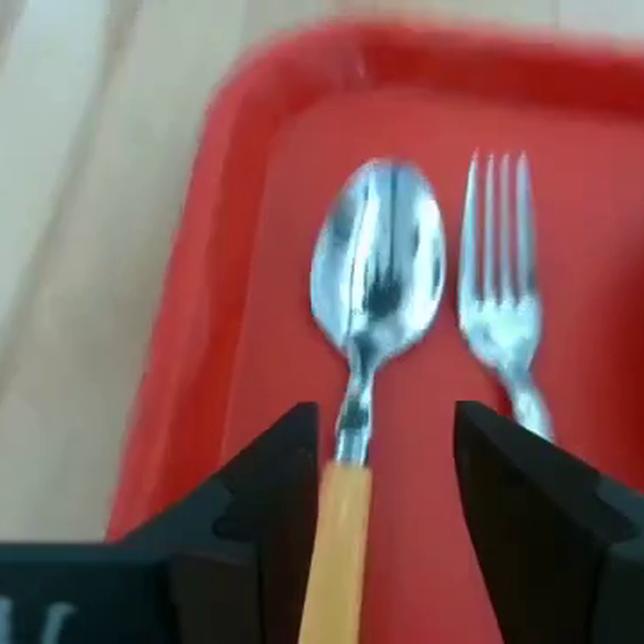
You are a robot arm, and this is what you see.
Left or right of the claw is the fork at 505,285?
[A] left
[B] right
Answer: B
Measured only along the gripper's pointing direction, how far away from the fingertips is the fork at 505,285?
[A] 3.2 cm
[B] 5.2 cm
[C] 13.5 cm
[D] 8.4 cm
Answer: D
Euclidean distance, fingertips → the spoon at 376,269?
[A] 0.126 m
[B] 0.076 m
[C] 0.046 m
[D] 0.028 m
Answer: B
